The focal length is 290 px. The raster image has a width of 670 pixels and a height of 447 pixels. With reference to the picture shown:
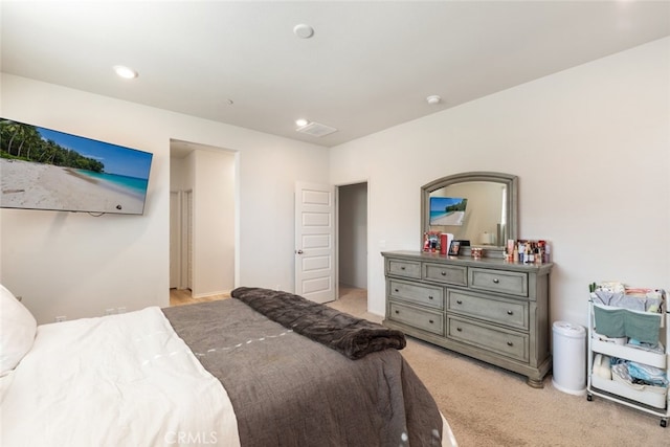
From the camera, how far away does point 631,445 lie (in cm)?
173

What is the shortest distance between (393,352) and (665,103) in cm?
278

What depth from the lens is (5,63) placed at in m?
2.51

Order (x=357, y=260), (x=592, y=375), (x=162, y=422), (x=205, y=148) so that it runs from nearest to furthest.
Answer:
(x=162, y=422), (x=592, y=375), (x=205, y=148), (x=357, y=260)

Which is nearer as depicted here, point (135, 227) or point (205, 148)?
point (135, 227)

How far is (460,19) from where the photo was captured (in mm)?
1960

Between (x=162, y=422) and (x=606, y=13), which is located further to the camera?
(x=606, y=13)

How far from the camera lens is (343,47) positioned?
2262mm

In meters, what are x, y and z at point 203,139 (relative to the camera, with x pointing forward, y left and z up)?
(3.78, 1.74, 1.11)

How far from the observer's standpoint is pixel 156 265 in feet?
11.2

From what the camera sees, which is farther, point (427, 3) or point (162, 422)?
point (427, 3)

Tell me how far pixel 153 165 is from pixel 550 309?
14.7ft

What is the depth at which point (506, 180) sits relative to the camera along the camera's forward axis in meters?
2.97

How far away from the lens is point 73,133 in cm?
297

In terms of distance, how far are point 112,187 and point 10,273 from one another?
3.86 ft

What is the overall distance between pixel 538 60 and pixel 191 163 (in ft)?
17.2

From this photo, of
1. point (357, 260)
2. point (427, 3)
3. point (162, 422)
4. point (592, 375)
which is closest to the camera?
point (162, 422)

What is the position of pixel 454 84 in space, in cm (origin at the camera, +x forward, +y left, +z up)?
(286, -120, 139)

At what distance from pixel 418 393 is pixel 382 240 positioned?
288 cm

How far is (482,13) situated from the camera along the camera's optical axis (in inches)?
74.7

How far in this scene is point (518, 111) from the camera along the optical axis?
289cm

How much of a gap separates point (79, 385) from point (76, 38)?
2.50 meters

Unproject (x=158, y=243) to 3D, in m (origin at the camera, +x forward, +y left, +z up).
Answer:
(3.43, 2.12, -0.24)
